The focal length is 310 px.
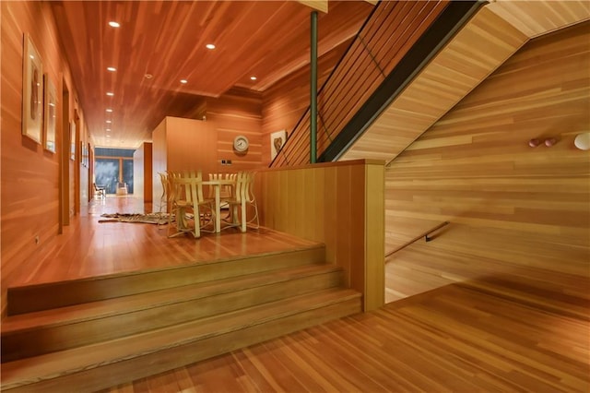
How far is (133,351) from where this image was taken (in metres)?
1.87

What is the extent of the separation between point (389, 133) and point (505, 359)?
302 centimetres

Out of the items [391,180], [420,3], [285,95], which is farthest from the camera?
[285,95]

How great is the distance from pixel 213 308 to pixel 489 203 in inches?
138

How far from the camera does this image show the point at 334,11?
4.80 metres

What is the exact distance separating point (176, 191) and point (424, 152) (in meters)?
3.63

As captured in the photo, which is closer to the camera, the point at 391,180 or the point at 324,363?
the point at 324,363

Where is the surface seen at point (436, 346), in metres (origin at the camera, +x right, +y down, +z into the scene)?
(1.04, 1.10, 2.24)

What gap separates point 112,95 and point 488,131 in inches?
305

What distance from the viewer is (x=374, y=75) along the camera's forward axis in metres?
3.90

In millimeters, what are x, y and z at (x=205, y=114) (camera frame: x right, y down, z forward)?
(-2197, -1994, 7496)

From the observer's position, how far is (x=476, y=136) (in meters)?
4.02

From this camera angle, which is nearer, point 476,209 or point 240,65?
point 476,209

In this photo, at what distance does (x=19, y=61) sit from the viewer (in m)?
2.24

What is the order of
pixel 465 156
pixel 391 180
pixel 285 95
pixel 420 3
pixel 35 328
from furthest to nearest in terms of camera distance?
pixel 285 95, pixel 391 180, pixel 465 156, pixel 420 3, pixel 35 328

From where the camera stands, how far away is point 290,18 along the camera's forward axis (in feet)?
14.1

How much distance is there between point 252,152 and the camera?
26.7ft

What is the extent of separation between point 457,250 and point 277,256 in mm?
2703

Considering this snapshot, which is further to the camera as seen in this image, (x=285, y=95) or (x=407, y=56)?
(x=285, y=95)

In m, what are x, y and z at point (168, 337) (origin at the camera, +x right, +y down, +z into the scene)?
(-0.84, 0.93, 2.04)

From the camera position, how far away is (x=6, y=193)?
1970 mm

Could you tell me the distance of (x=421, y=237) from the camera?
15.4ft

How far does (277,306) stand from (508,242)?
2950mm
